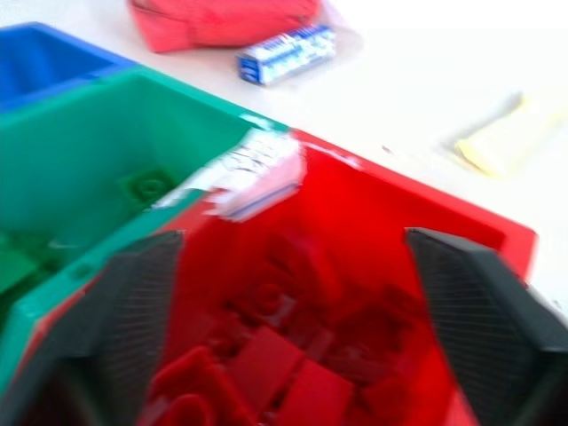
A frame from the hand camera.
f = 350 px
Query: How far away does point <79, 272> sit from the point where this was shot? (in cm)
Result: Approximately 11.1cm.
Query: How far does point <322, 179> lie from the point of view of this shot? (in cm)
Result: Approximately 18.2cm.
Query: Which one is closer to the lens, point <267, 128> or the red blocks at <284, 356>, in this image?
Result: The red blocks at <284, 356>.
